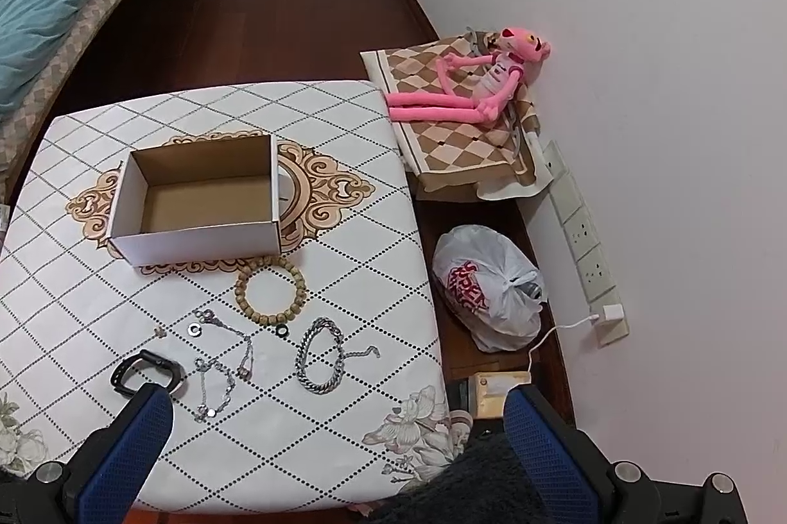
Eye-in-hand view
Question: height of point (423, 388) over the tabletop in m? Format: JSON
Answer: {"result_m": 0.000}

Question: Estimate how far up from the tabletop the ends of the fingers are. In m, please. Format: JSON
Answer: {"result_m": 0.259}

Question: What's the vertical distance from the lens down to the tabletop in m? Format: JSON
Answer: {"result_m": 0.391}

